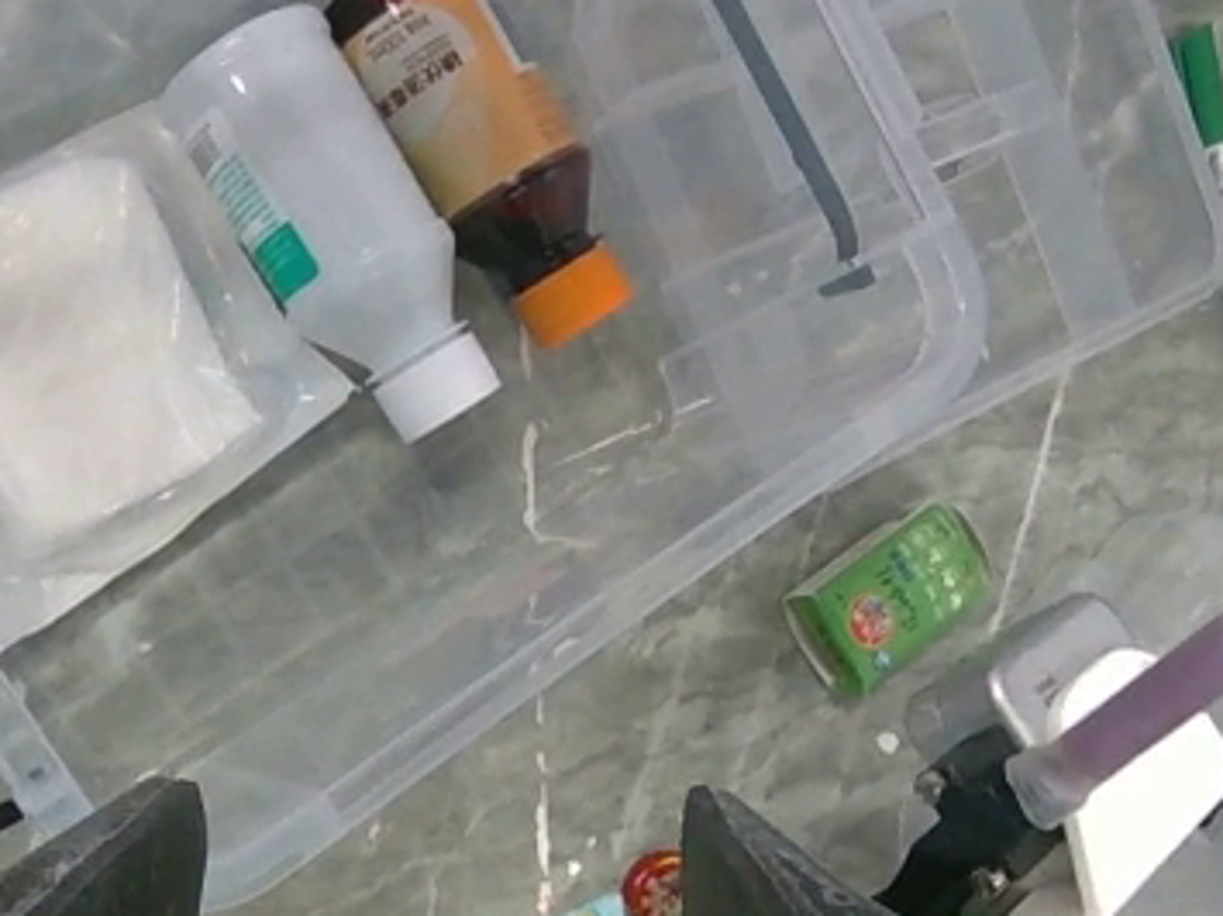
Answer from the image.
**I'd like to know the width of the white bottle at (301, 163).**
0.043m

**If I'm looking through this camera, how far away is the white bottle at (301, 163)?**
0.307m

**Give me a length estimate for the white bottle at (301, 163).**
0.099m

